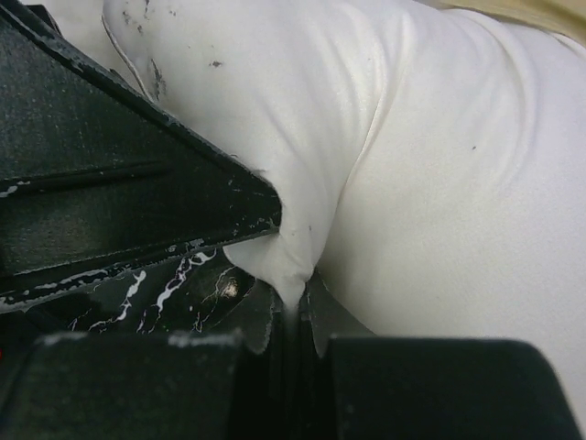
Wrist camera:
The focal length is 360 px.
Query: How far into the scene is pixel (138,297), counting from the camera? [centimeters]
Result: Maybe 36 cm.
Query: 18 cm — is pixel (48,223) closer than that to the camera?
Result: Yes.
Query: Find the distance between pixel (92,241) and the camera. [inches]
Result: Roughly 4 in from the viewpoint.
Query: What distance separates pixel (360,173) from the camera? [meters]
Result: 0.16 m, roughly.
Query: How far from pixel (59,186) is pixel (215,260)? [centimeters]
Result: Around 28 cm.
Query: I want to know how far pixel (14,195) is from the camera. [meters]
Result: Depth: 0.08 m.
